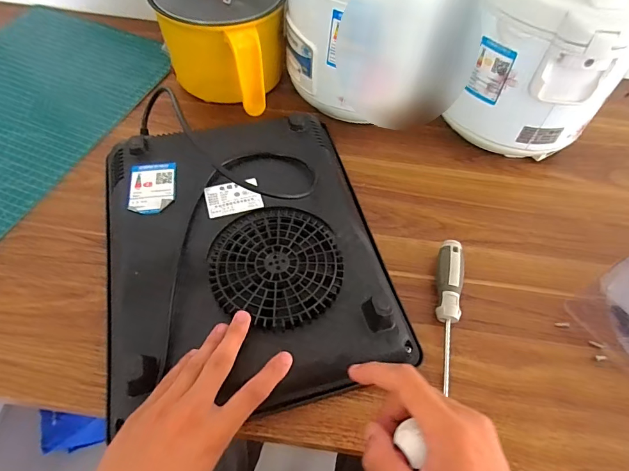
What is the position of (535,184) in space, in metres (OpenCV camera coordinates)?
(0.292, -0.068, 0.535)

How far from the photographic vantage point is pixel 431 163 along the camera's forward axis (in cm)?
54.9

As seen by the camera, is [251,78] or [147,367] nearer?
[147,367]

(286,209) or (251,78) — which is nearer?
(286,209)

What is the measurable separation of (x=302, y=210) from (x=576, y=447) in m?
0.33

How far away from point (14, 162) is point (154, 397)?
0.39 m

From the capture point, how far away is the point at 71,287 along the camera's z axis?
41.5 cm

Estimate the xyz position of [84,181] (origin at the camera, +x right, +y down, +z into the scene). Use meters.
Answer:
(-0.273, -0.065, 0.489)

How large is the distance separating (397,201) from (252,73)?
0.776 ft

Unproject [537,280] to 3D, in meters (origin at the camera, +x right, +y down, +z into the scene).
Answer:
(0.244, 0.049, 0.444)

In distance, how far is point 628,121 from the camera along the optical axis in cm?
61.5

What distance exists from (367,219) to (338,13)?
22.8cm

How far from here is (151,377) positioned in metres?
0.33

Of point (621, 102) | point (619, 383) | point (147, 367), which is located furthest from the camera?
point (621, 102)

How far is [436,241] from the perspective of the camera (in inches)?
18.47

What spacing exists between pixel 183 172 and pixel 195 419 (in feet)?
0.84

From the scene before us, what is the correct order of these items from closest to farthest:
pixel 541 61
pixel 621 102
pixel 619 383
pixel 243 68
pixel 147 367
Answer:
1. pixel 147 367
2. pixel 619 383
3. pixel 541 61
4. pixel 243 68
5. pixel 621 102

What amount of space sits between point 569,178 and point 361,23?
0.34m

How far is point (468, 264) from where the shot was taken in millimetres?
454

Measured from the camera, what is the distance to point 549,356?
396 mm

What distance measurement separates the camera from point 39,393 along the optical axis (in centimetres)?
36.2

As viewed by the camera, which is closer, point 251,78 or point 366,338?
point 366,338

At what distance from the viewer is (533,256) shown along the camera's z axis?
464 mm
